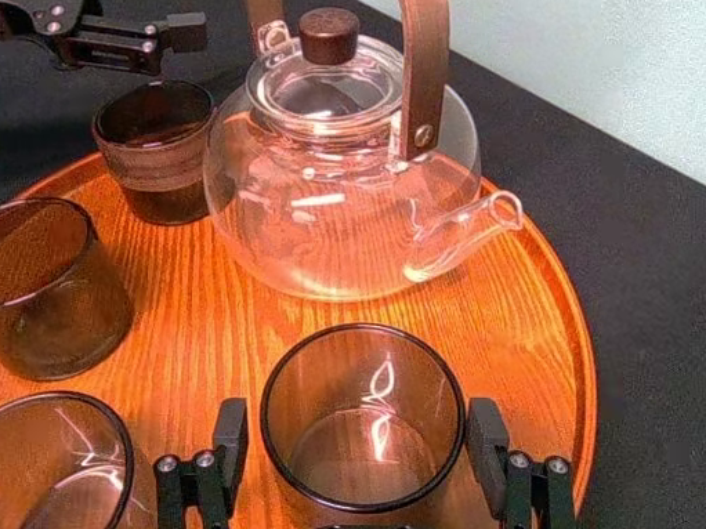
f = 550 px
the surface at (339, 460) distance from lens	20.7 cm
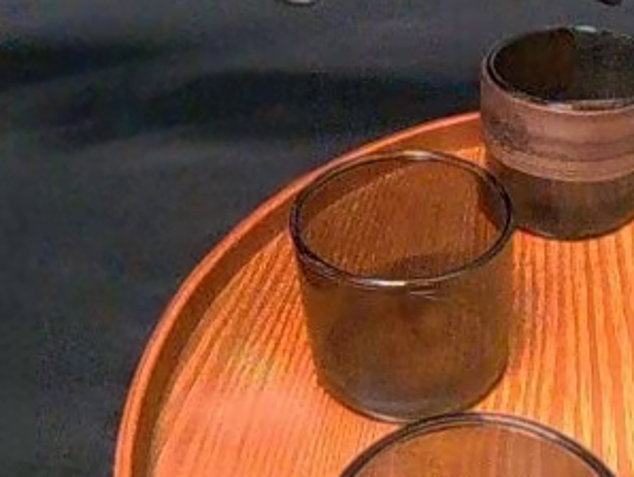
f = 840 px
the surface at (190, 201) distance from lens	38.0 cm
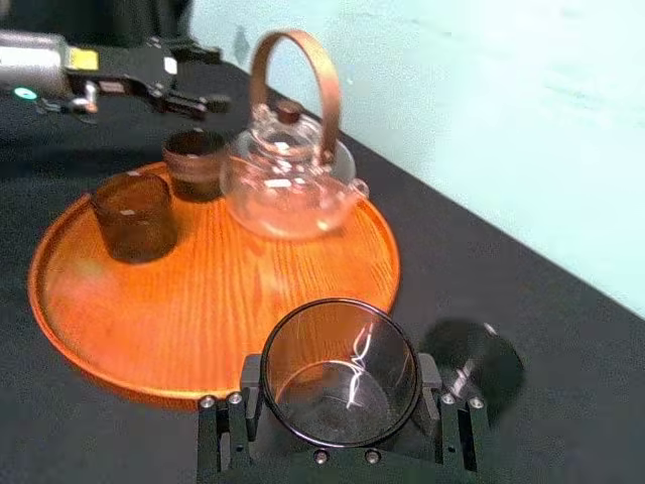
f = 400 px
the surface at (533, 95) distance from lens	39.2 cm
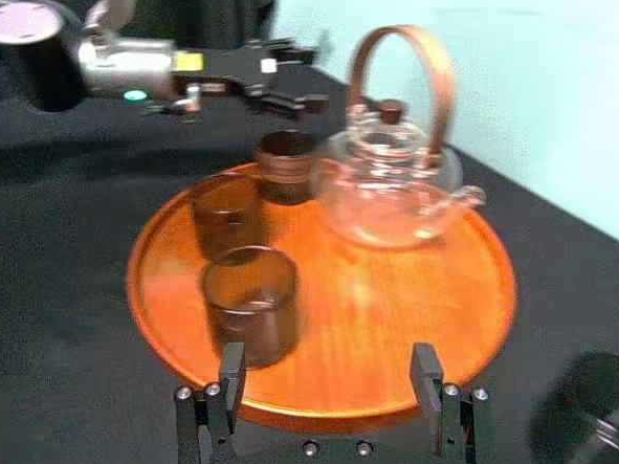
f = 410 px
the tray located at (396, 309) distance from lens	33.2 cm
